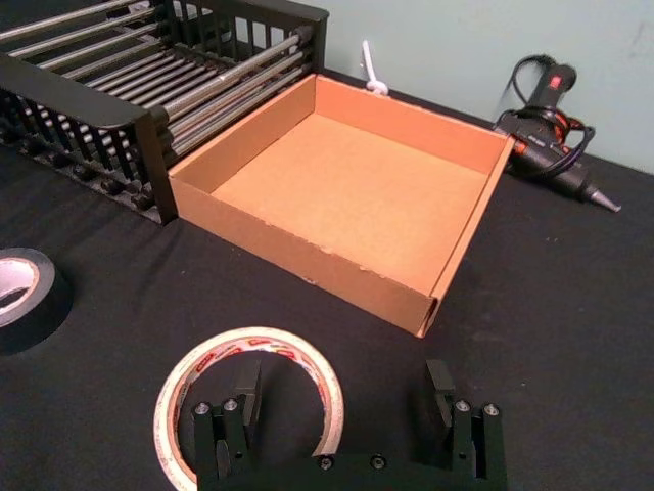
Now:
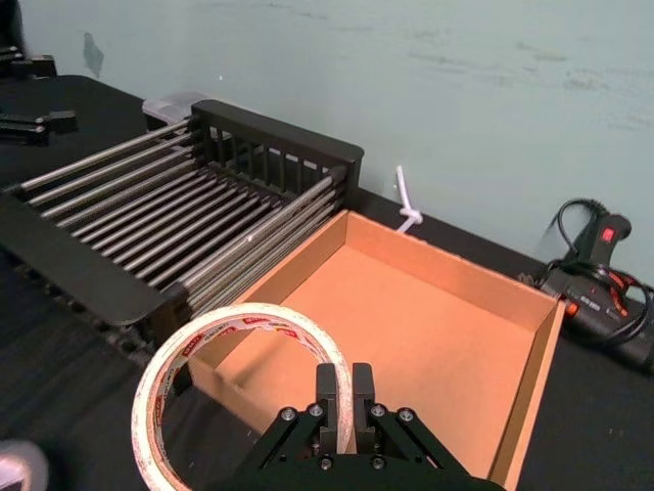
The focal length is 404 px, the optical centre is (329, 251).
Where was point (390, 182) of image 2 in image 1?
[357, 61]
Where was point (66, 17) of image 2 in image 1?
out of view
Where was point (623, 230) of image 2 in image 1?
[569, 78]
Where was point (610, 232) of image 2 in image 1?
[557, 79]
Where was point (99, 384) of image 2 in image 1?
[90, 219]
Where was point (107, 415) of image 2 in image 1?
[101, 241]
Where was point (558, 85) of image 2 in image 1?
out of view
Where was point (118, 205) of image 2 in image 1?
[85, 80]
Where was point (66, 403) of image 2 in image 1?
[61, 234]
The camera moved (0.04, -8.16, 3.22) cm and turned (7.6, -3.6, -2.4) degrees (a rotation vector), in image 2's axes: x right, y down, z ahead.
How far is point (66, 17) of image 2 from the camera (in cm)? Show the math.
Same point in image 1: out of view, so can't triangulate
Depth ≈ 72.6 cm
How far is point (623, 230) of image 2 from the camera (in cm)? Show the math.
Same point in image 1: (569, 78)
Lens distortion: small
Without the rotation = (569, 78) rotated by (-7.6, 3.6, 2.4) degrees = (599, 143)
Disparity in y = 143 - 230 = -87 px
Pixels from centre = 143 - 251 = -108 px
Depth = (focal length * move down - pixels from centre * move ahead) / disparity = (404 * (-8.16) - (-108) * 3.22) / (-87) = (-3296.64 - (-347.76)) / (-87) = -2948.88 / (-87) = 33.9 cm
